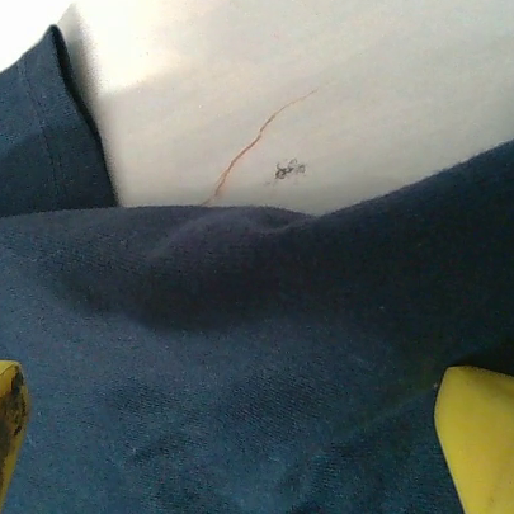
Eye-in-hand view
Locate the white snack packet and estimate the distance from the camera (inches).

I don't see a white snack packet.

